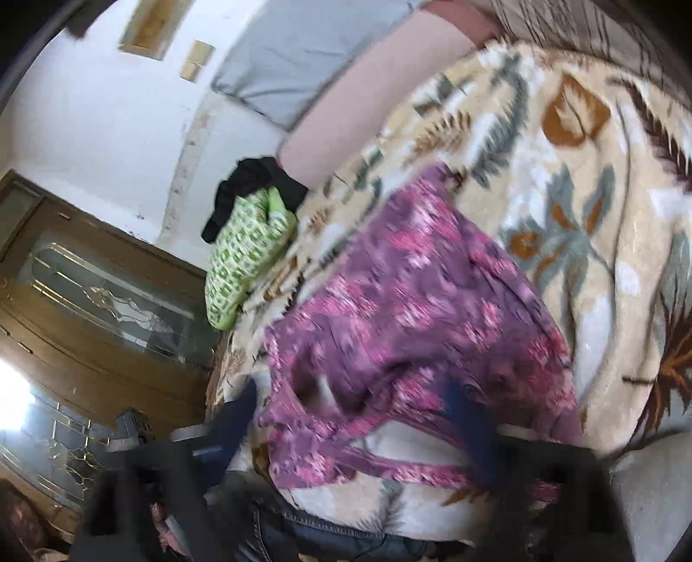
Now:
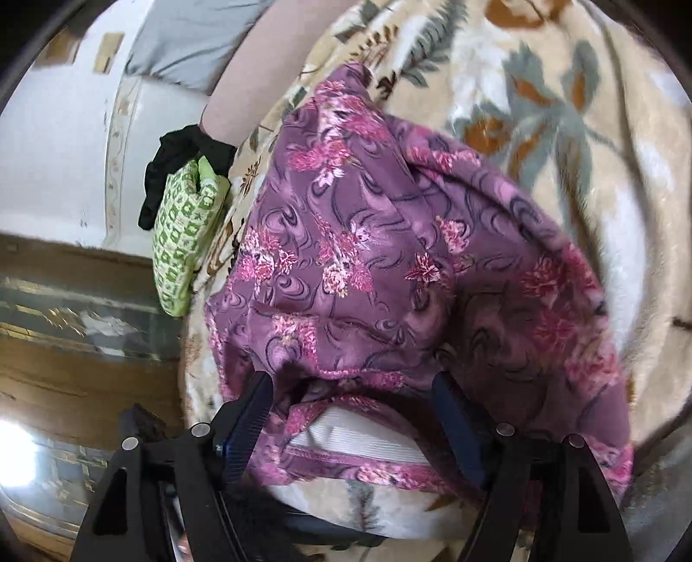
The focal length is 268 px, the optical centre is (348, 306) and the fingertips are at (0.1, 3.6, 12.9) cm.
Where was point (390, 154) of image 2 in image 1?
[461, 254]
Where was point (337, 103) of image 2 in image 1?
[430, 205]
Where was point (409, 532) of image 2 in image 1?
[422, 526]
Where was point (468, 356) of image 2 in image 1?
[489, 391]
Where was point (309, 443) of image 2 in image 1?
[362, 446]
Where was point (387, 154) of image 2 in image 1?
[459, 255]
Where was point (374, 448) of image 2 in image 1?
[412, 453]
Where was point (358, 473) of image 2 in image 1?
[394, 473]
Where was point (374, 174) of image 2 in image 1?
[448, 266]
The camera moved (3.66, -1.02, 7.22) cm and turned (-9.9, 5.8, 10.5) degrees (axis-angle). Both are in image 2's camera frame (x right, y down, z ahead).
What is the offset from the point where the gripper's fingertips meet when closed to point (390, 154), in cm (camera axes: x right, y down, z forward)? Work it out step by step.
Match in image 1: (461, 254)
Lens distortion: too large to triangulate
Depth by eye ≈ 11.6 cm
Right of the camera ≈ 2.1 cm
Down from the camera ≈ -7.6 cm
From the fingertips = (right, down, depth) − fingertips = (2.1, -7.6, 11.6) − (0.1, 3.6, 12.9) = (2.0, -11.2, -1.3) cm
Between the fingers? no
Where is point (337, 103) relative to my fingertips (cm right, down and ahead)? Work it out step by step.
Match in image 1: (430, 205)
Lens distortion: too large to triangulate
Depth by eye ≈ 12.2 cm
Right of the camera ≈ -0.6 cm
Down from the camera ≈ -11.9 cm
From the fingertips = (right, down, depth) − fingertips = (-0.6, -11.9, 12.2) − (0.1, 3.6, 12.9) = (-0.7, -15.5, -0.7) cm
Between the fingers? no
